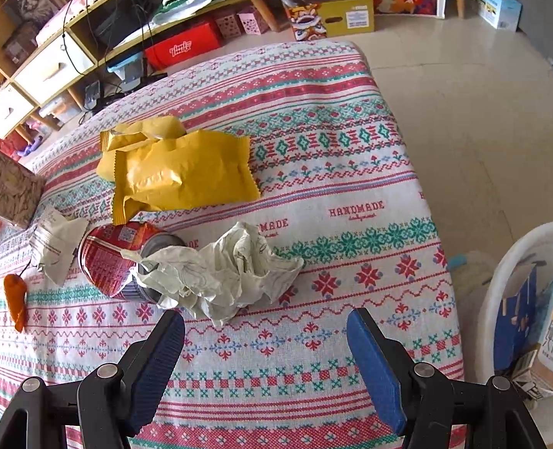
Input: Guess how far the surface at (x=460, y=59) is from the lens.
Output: 64.4cm
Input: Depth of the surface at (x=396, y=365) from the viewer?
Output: 7.2cm
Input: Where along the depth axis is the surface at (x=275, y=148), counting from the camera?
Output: 21.7cm
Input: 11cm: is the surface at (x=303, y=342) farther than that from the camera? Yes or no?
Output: Yes
